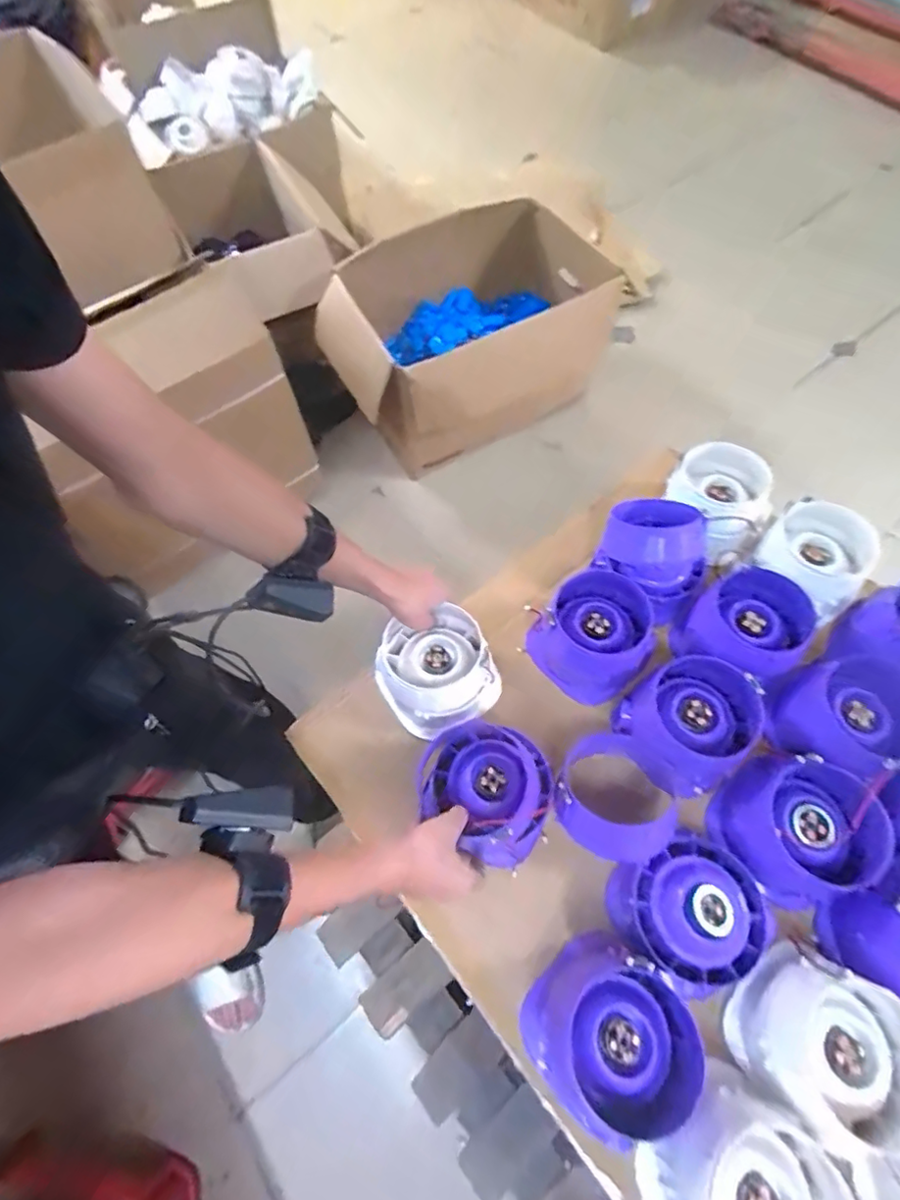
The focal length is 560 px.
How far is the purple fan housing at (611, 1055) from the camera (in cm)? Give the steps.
Edges: (543, 972), (689, 1118)
Actual span: about 18.4 cm
Span in the image = sqrt((689 - 543)^2 + (1118 - 972)^2) = 206 px
Distance = focal length * actual span / span in the image = 560 * 18.4 / 206 = 50.0 cm
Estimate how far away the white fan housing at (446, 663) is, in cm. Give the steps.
Edges: (392, 619), (444, 730)
Actual span: about 14.6 cm
Span in the image = sqrt((444 - 392)^2 + (730 - 619)^2) = 123 px
Distance = focal length * actual span / span in the image = 560 * 14.6 / 123 = 66.5 cm
